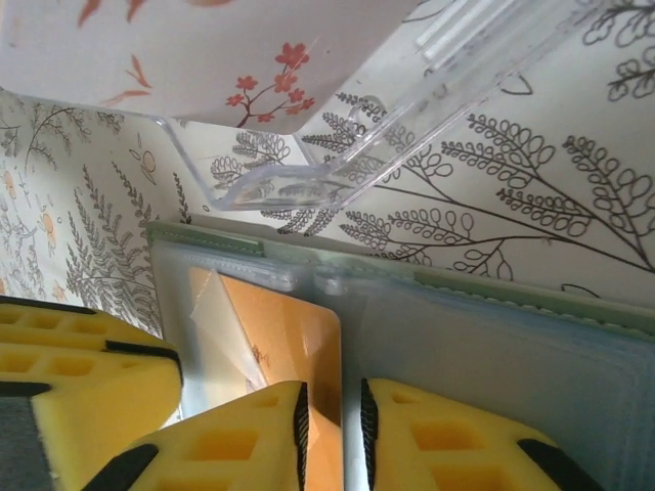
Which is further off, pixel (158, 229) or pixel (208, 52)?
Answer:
My answer is pixel (158, 229).
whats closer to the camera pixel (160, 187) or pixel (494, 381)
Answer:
The nearer one is pixel (494, 381).
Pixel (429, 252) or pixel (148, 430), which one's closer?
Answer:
The closer one is pixel (429, 252).
